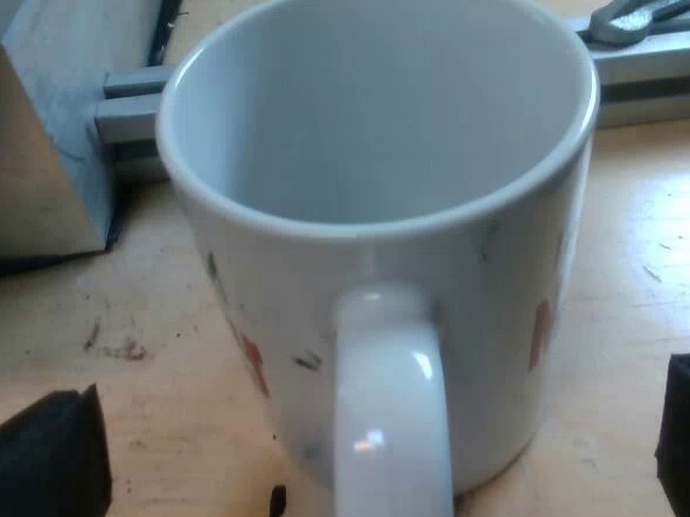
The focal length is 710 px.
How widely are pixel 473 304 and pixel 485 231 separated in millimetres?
17

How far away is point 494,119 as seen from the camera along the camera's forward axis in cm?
16.9

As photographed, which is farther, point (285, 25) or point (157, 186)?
point (157, 186)

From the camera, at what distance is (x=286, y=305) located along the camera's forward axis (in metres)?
0.130

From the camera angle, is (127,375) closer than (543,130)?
No

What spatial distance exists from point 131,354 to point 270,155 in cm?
8.8

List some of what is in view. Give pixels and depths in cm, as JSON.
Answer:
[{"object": "white ceramic mug", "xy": [380, 208], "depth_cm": 19.9}]

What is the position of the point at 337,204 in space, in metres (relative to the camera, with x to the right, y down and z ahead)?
(-0.002, -0.015, 0.197)

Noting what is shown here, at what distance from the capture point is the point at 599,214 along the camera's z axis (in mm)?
246

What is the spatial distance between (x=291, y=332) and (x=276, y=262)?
0.019 metres

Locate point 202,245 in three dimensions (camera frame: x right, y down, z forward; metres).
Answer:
(-0.028, -0.003, 0.142)

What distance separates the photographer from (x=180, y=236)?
25.9 centimetres

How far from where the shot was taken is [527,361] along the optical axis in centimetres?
15.6

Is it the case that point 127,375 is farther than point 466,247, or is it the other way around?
point 127,375

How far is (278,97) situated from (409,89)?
1.30 inches

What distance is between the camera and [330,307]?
12.6 centimetres

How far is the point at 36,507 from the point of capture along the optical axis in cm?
9.1

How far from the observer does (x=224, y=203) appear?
125 mm
